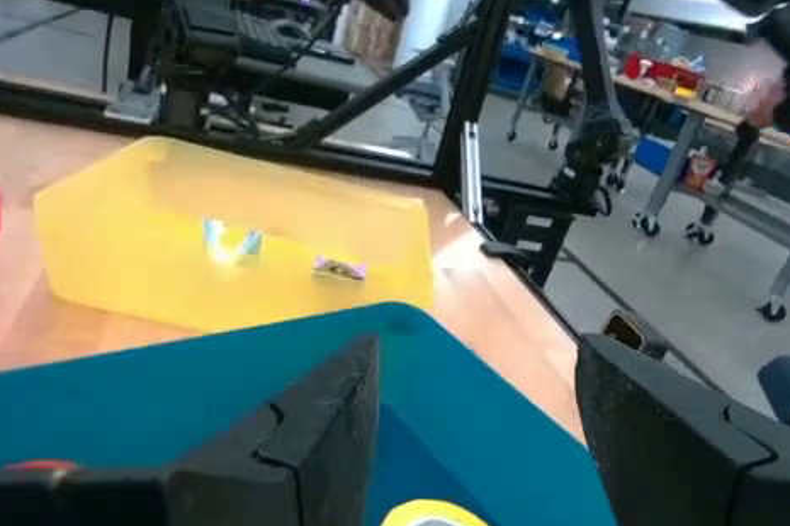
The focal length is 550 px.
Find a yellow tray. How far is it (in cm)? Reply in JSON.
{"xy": [184, 189], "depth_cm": 50.1}
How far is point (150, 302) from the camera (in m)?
0.353
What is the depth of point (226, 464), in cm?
5.8
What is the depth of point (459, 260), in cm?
60.1
